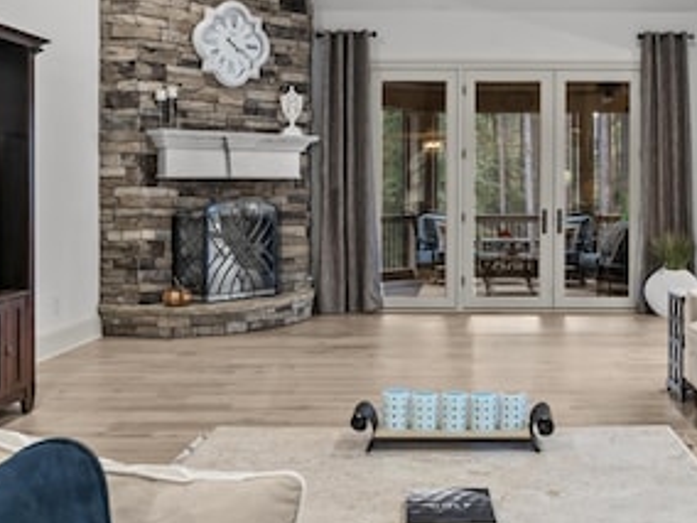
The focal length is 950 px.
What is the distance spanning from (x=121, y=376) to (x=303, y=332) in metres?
1.90

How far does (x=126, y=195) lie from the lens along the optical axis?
733cm

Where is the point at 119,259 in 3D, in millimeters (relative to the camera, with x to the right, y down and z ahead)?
(-1681, -32, 7373)

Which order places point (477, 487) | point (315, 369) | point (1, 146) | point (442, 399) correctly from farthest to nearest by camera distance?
point (315, 369), point (1, 146), point (442, 399), point (477, 487)

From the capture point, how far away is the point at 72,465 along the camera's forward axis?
0.99 meters

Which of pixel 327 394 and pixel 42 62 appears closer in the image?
pixel 327 394

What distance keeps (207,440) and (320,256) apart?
5798 millimetres

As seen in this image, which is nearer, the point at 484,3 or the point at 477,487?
the point at 477,487

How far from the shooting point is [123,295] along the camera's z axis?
7.41 metres

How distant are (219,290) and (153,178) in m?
1.01

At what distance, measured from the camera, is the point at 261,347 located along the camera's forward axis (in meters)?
6.93

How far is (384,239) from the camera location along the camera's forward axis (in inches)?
351

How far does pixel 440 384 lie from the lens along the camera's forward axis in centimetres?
554

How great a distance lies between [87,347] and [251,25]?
2830 mm

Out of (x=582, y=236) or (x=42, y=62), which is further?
(x=582, y=236)

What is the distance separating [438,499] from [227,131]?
18.9 ft

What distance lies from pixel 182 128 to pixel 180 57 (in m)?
0.55

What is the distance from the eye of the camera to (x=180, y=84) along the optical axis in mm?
7455

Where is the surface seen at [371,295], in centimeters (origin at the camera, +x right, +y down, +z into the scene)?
(22, 30, 866)

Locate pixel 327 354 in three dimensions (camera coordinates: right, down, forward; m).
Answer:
(-0.13, 0.63, 6.61)

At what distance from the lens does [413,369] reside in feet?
19.8

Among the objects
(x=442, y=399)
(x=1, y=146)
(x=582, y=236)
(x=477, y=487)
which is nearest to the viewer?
(x=477, y=487)

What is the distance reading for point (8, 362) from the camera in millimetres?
4959
